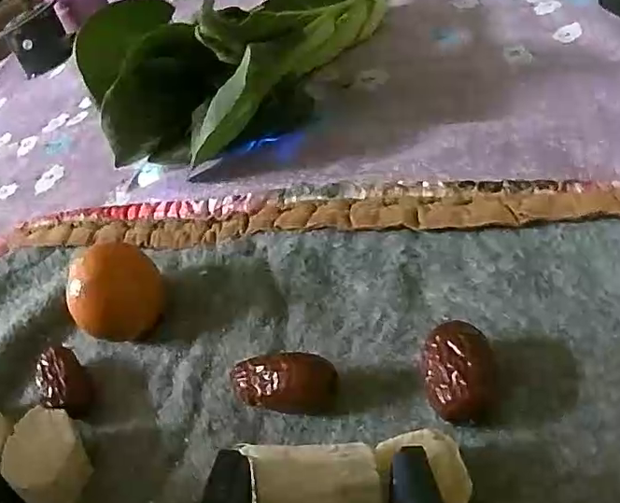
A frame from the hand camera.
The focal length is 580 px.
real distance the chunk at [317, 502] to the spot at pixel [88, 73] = 23 cm
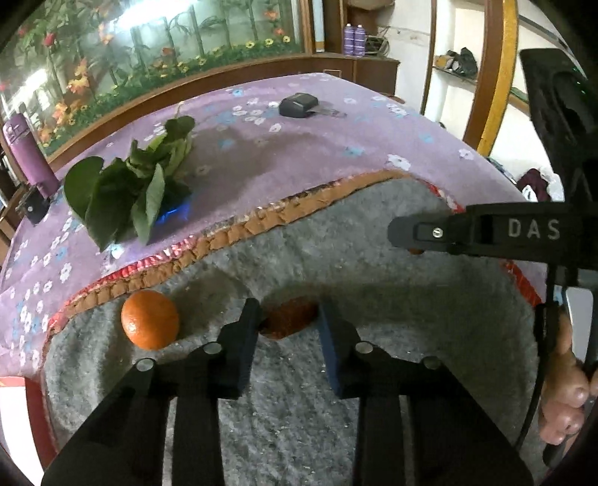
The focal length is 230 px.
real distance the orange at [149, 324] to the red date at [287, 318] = 7 cm
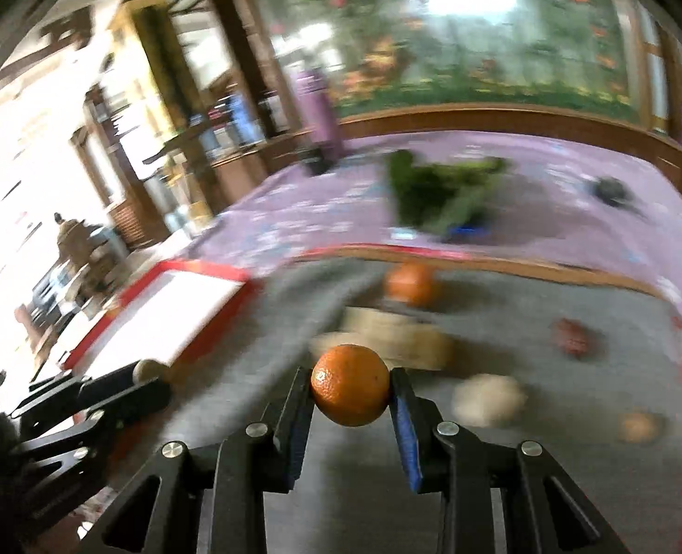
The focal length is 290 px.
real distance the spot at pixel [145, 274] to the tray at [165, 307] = 12 cm
